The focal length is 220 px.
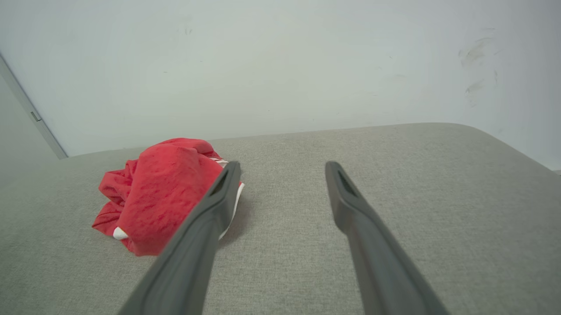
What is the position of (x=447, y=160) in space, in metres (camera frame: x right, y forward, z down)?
(0.256, 0.320, 0.008)

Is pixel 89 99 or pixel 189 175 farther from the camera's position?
pixel 89 99

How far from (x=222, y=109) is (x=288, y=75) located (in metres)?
0.226

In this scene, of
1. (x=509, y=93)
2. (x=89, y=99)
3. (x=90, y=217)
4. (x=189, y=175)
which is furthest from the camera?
(x=89, y=99)

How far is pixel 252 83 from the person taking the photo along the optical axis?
2.018 feet

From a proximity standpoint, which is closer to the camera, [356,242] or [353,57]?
[356,242]

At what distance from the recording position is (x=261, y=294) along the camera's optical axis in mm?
192

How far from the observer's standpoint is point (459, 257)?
0.637 feet

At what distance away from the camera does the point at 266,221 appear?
0.257 metres

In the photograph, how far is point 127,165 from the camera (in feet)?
0.939

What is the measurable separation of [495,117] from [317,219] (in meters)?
0.706

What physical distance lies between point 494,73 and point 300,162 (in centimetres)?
61.5

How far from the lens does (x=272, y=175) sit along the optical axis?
0.335m

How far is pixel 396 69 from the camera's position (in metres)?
0.564

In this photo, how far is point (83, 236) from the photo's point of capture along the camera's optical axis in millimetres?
273

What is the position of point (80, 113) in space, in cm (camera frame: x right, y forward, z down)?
(-69.6, 72.3, -14.5)

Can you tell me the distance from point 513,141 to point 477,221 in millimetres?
658

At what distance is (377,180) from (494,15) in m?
0.570

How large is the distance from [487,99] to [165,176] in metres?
0.806

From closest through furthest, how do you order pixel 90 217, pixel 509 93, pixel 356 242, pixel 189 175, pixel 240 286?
pixel 356 242 → pixel 240 286 → pixel 189 175 → pixel 90 217 → pixel 509 93

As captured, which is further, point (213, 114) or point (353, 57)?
point (213, 114)

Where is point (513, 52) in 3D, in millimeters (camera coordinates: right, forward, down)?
(603, 515, -265)

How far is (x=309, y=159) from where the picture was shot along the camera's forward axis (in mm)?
367
